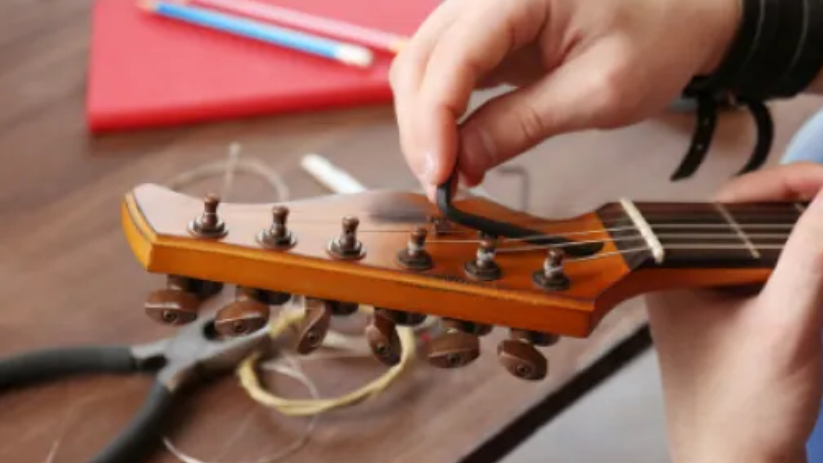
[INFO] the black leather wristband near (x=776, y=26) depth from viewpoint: 31.9 in
